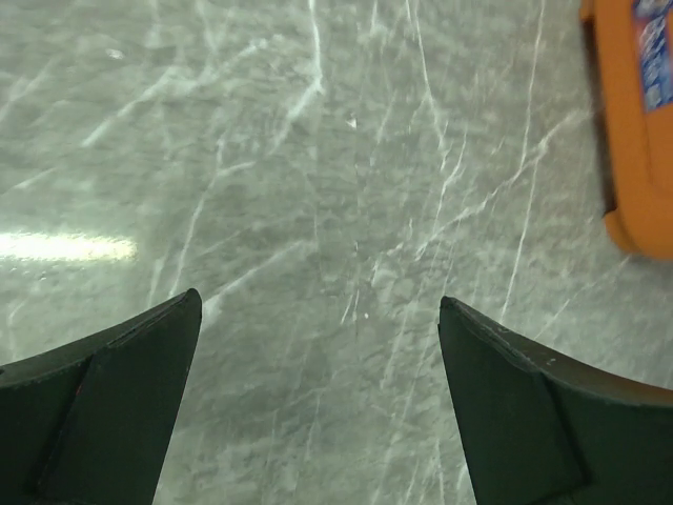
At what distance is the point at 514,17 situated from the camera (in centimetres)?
44.1

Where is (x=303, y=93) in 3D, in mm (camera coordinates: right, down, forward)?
(-25, -128, 325)

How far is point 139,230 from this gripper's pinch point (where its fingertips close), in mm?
171

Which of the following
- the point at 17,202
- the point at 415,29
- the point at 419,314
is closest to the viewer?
the point at 17,202

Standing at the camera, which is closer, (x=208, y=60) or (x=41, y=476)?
(x=41, y=476)

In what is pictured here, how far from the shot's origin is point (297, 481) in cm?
29.4

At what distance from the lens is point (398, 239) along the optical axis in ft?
1.147

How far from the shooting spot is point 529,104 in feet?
1.434

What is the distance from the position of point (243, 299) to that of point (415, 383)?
0.530 ft

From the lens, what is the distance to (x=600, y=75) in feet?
1.631

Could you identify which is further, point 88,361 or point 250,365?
point 250,365

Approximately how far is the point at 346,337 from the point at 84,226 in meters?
0.195

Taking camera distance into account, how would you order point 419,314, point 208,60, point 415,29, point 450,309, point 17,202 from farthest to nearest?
point 415,29 > point 419,314 > point 208,60 > point 17,202 > point 450,309

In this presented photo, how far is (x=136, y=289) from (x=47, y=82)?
13.9 centimetres

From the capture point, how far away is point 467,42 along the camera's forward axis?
407 millimetres

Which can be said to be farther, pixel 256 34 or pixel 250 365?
pixel 256 34

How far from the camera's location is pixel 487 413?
0.101 m

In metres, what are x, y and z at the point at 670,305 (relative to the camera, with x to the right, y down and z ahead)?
(0.425, 0.064, 0.515)

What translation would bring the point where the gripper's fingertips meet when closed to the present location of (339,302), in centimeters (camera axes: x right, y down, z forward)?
(0.9, 1.9, 17.2)

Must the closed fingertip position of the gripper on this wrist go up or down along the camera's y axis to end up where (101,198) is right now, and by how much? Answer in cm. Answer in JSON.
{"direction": "up", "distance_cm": 5.4}

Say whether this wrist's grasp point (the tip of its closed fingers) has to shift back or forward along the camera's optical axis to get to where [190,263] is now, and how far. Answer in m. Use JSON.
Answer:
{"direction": "forward", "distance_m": 0.128}

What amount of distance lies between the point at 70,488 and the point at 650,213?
0.520 meters

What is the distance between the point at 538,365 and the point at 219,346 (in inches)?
9.21

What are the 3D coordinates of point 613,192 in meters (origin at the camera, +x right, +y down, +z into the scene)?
(0.333, -0.075, 0.486)

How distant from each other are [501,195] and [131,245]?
0.332 meters

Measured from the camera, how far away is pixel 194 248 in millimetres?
279

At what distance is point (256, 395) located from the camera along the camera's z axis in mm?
288
